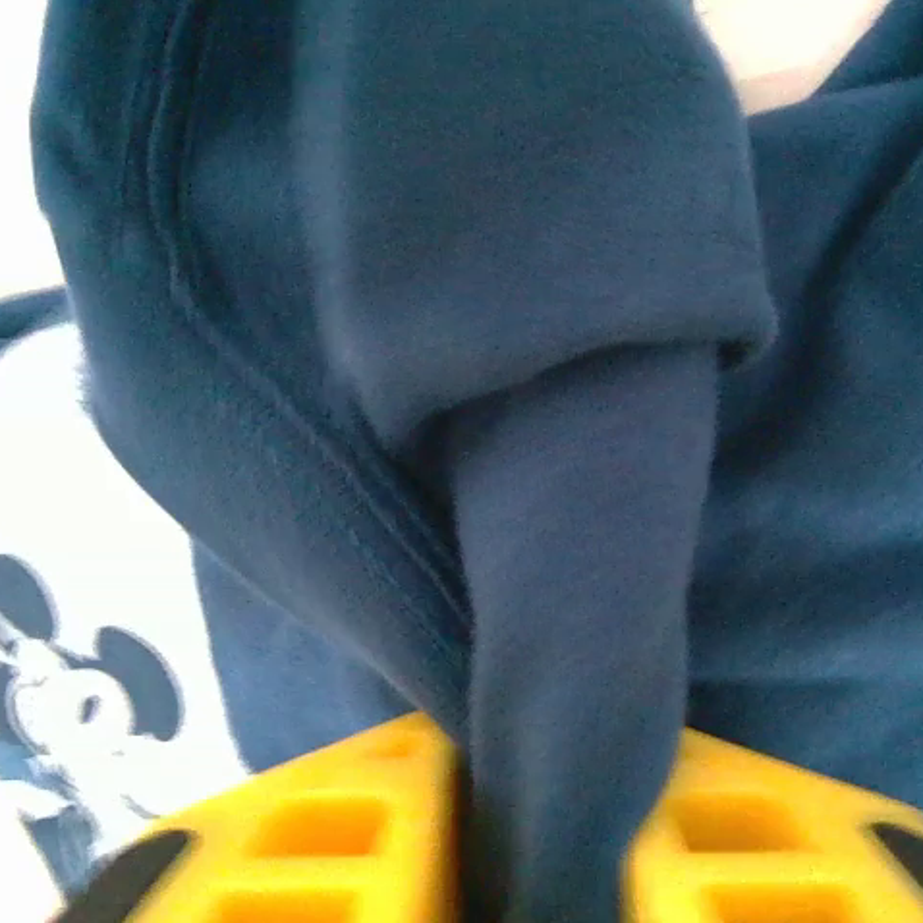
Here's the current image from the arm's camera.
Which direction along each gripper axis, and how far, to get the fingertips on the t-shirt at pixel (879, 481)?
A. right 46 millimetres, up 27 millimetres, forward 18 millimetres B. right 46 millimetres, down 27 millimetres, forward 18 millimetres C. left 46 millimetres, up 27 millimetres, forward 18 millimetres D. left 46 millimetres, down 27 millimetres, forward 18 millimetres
A.
